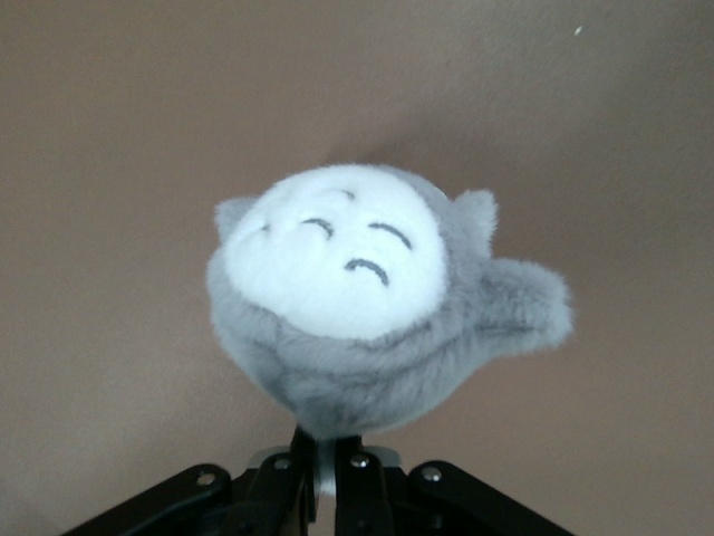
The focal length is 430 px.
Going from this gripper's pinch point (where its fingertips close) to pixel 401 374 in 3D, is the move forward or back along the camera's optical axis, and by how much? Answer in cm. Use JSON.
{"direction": "back", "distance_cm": 5.1}

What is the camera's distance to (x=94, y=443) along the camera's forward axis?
0.841 ft

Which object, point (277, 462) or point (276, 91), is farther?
point (276, 91)

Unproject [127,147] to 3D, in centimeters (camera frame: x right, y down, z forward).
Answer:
(-12.2, -6.4, 22.5)

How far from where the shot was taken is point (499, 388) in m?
0.219

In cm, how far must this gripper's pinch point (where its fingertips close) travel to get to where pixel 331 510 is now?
9.8

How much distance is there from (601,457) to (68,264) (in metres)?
0.304

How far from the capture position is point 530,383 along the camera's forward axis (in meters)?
0.217

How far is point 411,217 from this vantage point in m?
0.119

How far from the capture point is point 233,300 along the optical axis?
0.117m

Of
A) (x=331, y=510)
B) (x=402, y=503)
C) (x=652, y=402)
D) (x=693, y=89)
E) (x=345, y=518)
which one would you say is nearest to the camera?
(x=345, y=518)

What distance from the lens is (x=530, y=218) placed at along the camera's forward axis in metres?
0.206

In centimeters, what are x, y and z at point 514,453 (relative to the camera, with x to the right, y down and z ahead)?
(8.1, 9.6, 22.3)

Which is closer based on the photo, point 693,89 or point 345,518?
point 345,518

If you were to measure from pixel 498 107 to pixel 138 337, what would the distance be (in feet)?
0.734

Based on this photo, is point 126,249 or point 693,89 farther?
point 126,249

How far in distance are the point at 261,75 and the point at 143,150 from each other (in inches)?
2.91

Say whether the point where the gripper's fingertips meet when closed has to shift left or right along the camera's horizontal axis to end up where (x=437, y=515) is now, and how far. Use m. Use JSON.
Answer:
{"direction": "right", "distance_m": 0.029}

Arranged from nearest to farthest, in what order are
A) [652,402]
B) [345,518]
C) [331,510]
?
1. [345,518]
2. [652,402]
3. [331,510]

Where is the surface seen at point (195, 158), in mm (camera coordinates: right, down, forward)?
(-84, -57, 221)

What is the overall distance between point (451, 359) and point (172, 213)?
0.574 feet

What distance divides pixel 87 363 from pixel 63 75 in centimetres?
15.8

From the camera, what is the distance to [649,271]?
202 mm

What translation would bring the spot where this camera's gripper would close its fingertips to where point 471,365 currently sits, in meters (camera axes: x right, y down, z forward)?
(0.043, -0.032, -0.039)

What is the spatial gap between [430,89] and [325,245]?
0.413ft

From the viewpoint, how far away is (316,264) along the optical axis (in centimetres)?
11.2

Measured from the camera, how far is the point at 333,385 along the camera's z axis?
0.113 meters
